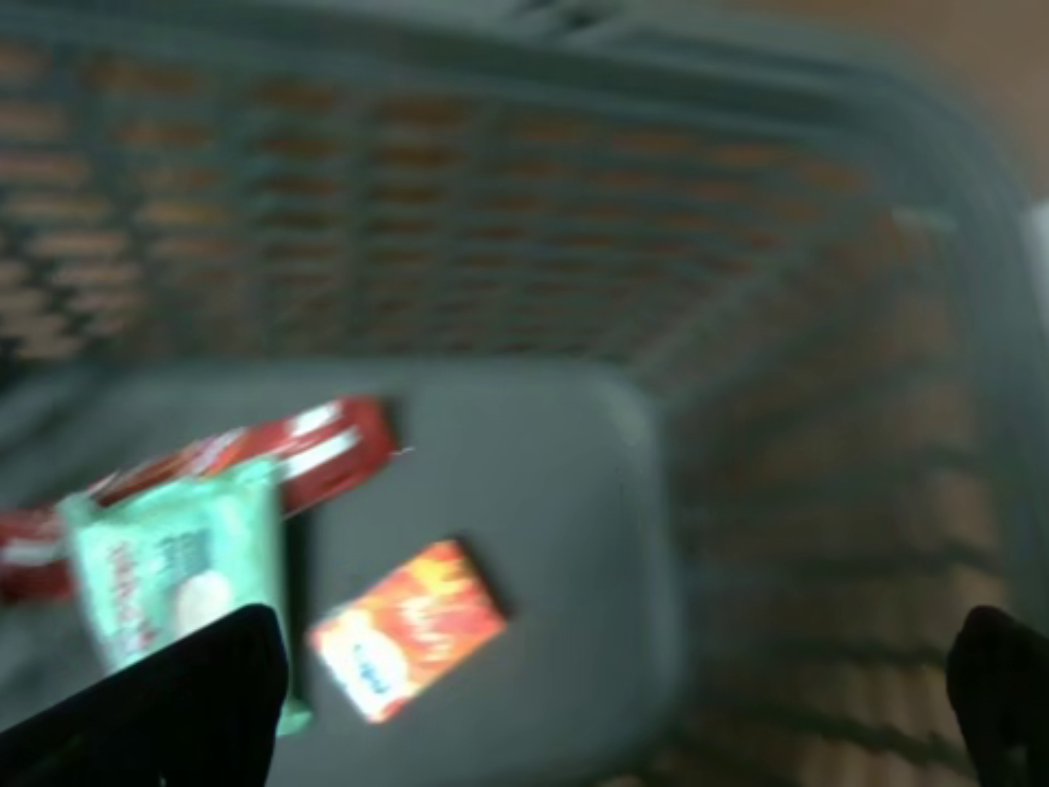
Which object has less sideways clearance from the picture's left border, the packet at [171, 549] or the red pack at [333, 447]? the packet
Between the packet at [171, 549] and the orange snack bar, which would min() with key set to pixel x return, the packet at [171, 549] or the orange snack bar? the packet
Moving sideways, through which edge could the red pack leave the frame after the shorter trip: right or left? left
